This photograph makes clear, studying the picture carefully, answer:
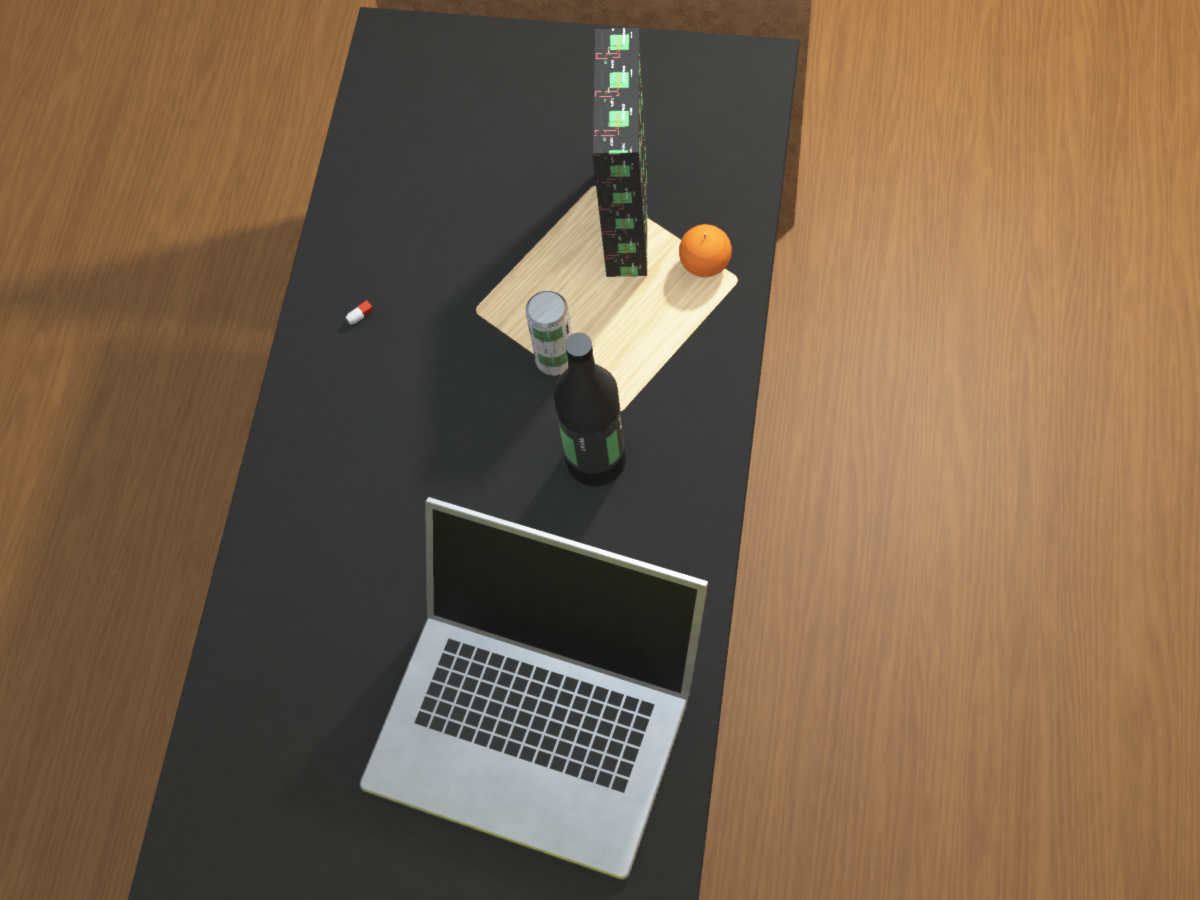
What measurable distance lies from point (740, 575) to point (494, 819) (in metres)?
0.881

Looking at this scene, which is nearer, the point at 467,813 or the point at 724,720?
the point at 467,813

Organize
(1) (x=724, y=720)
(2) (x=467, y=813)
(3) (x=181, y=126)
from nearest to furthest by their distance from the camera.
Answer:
(2) (x=467, y=813) → (1) (x=724, y=720) → (3) (x=181, y=126)

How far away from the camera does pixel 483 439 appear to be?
6.985 ft

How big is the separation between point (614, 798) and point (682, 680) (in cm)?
15.6

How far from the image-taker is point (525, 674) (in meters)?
1.976

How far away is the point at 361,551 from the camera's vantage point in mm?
2072

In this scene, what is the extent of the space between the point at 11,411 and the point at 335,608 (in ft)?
3.741

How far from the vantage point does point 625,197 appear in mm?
2048

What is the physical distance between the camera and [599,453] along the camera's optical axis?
2006 mm

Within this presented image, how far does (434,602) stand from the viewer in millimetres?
1991

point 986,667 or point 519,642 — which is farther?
point 986,667

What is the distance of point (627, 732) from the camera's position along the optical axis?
76.30 inches

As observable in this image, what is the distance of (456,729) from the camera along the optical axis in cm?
195.3

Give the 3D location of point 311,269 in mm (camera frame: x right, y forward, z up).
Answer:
(-393, 2256, 246)

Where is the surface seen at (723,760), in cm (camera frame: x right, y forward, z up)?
(19.1, 255.4, -47.9)

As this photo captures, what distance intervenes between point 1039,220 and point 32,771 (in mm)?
1936
